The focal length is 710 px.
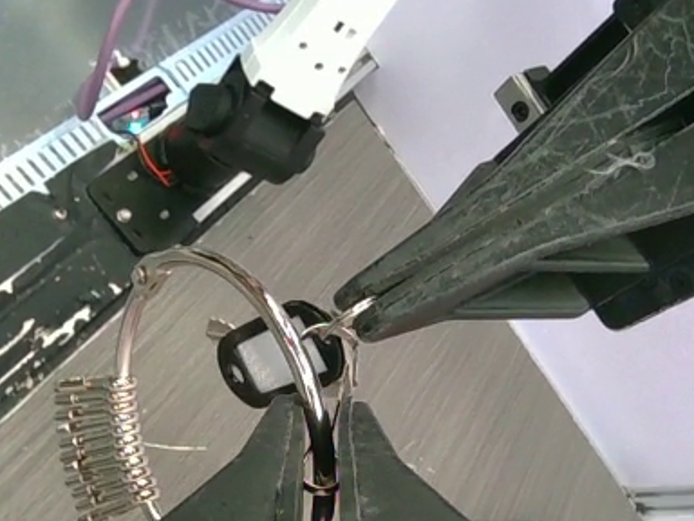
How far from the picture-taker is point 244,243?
2.142ft

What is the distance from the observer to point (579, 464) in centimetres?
91.1

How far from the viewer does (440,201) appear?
914mm

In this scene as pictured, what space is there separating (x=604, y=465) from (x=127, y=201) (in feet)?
2.383

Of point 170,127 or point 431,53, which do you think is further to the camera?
point 431,53

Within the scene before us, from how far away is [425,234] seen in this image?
0.153 metres

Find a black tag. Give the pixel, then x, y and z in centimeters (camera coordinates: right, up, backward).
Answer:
[257, 360], at (-1.9, -2.2, -15.3)

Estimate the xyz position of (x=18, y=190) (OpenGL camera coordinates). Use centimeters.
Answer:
(-24.2, 5.1, -52.4)

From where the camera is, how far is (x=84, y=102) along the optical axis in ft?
1.879

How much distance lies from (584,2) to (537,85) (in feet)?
1.813

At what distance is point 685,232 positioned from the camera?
0.561ft

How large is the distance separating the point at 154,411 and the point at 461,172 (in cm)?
49.3

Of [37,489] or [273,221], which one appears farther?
[273,221]

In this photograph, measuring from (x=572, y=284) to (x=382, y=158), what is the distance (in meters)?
0.637

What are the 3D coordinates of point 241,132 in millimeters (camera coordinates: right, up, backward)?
(-75, 89, -513)

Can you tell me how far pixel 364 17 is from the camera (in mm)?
489

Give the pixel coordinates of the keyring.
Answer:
(203, 257)

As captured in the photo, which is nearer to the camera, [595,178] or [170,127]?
[595,178]

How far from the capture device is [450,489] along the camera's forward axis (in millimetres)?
737
